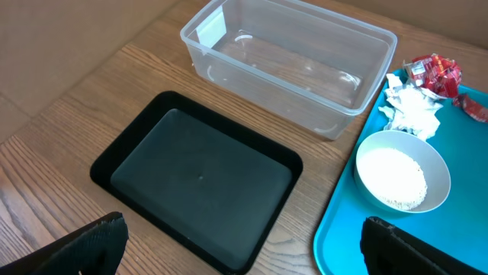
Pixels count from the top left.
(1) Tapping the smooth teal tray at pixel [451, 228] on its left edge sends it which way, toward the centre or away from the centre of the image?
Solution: away from the centre
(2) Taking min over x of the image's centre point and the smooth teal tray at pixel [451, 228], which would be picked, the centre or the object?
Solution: the centre
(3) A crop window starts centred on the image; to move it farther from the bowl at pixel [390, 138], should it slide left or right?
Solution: left
